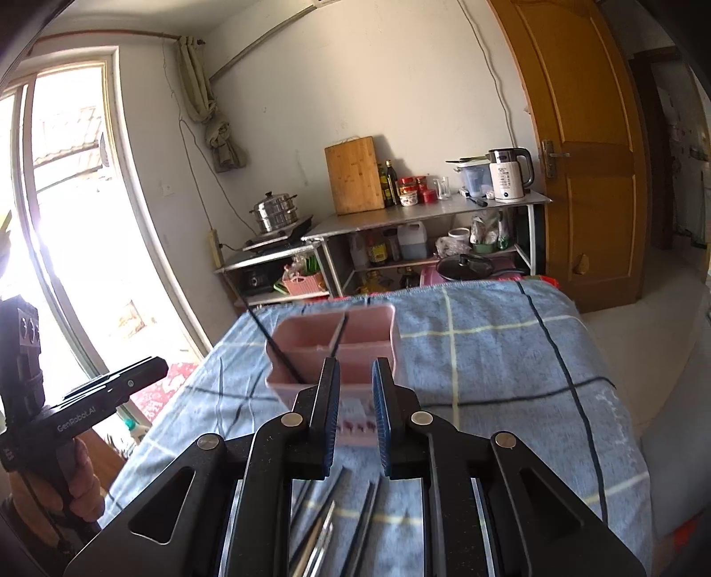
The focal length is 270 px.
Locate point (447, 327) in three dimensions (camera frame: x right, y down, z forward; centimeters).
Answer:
(16.3, 5.2, 45.7)

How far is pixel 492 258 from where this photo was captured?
1366 millimetres

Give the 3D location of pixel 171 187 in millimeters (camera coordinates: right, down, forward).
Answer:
(-1040, -634, 1218)

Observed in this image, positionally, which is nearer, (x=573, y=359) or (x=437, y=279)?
(x=573, y=359)

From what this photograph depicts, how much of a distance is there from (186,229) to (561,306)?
5.547ft

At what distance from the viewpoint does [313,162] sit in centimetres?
156.9

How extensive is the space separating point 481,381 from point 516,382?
0.049 m

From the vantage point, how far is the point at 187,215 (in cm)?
133.7

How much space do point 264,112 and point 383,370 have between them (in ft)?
6.326

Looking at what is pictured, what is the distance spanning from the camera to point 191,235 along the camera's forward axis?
4.495ft

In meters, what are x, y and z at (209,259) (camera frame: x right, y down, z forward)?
(-0.878, -0.236, 1.494)

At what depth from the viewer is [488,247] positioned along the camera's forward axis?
1371 millimetres

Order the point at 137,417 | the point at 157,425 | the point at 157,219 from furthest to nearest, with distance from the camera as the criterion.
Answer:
1. the point at 157,219
2. the point at 137,417
3. the point at 157,425

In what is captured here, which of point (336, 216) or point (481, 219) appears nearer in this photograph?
point (481, 219)

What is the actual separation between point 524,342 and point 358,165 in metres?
1.404

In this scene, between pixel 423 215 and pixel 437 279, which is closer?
pixel 423 215

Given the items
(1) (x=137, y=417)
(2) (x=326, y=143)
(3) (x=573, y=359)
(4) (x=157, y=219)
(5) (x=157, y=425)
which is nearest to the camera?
(3) (x=573, y=359)

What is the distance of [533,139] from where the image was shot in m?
1.139

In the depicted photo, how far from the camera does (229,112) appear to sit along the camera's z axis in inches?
57.02

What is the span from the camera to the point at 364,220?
52.89 inches

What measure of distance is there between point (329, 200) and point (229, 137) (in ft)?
2.911

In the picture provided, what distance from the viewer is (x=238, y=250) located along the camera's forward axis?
5.522ft

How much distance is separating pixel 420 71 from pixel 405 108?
268 millimetres
